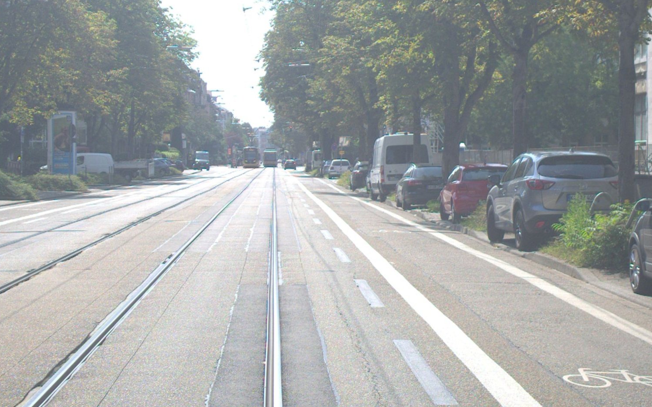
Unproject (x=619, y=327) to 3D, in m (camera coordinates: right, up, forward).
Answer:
(2.71, -1.14, 13.81)

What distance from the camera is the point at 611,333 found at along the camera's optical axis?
1333cm

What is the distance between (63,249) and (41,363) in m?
12.3

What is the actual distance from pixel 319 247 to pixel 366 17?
3736 cm

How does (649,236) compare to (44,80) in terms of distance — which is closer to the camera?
(649,236)

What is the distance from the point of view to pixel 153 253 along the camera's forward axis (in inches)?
869

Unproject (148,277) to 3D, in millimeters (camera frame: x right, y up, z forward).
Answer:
(-2152, -895, 18025)

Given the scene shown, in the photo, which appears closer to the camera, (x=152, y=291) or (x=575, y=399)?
(x=575, y=399)

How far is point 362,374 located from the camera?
34.0ft

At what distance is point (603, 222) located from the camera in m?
20.0

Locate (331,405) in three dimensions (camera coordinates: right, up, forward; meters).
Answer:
(0.03, -1.22, 9.06)

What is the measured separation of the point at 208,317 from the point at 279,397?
4.40 meters

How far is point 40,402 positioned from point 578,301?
815cm

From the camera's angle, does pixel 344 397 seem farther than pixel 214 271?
No

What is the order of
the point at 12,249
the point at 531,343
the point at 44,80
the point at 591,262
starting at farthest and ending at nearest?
the point at 44,80, the point at 12,249, the point at 591,262, the point at 531,343

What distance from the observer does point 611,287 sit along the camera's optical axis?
59.3 feet

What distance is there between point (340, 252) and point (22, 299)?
8188 millimetres

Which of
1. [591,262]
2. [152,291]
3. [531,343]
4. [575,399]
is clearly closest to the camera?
[575,399]

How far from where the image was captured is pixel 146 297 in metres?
15.6

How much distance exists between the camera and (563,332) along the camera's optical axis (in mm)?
13006

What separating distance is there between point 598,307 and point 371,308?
249cm

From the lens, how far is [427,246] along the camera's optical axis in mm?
24963

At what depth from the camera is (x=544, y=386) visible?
10.0 m
